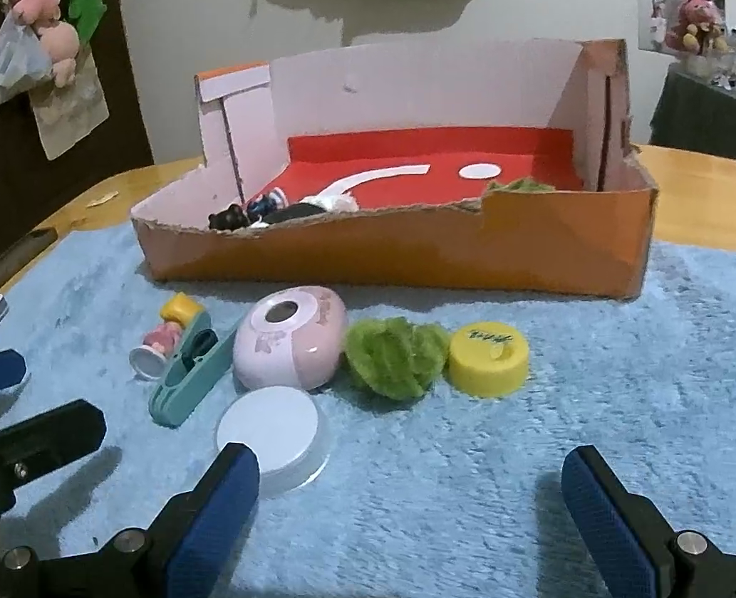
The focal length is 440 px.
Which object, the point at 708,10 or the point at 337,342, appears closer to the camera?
the point at 337,342

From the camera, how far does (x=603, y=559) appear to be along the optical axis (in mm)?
73

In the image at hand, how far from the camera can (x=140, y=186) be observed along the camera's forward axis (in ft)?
1.698

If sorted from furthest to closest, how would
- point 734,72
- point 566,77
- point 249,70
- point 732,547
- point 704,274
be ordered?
point 734,72 → point 249,70 → point 566,77 → point 704,274 → point 732,547

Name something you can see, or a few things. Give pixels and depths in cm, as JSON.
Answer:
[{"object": "teal clip", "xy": [191, 376], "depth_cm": 16.2}, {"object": "yellow-haired doll", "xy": [166, 333], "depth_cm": 18.7}, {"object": "orange cardboard box", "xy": [411, 248], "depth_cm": 18.3}, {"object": "yellow cap", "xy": [488, 358], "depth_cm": 14.6}, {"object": "white round lid", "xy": [272, 433], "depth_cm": 13.3}, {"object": "green fuzzy ball", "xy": [390, 358], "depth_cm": 13.8}]

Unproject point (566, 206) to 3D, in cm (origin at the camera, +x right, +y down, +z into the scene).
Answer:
(7.4, -3.6, 15.2)

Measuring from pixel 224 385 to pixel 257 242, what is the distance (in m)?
0.066

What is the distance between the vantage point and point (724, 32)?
76.0cm

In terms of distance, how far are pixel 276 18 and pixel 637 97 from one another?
1144 mm

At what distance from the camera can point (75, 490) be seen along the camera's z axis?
134 mm

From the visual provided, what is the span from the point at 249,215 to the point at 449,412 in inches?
7.76

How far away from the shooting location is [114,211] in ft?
1.467

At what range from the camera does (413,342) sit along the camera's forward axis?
0.466 ft

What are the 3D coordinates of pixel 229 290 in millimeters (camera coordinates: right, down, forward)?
(-76, -5, 234)

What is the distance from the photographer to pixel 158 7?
3.998 ft

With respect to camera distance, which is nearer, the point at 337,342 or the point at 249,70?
the point at 337,342

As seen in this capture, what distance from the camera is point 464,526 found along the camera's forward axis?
0.108 m

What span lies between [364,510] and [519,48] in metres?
0.342
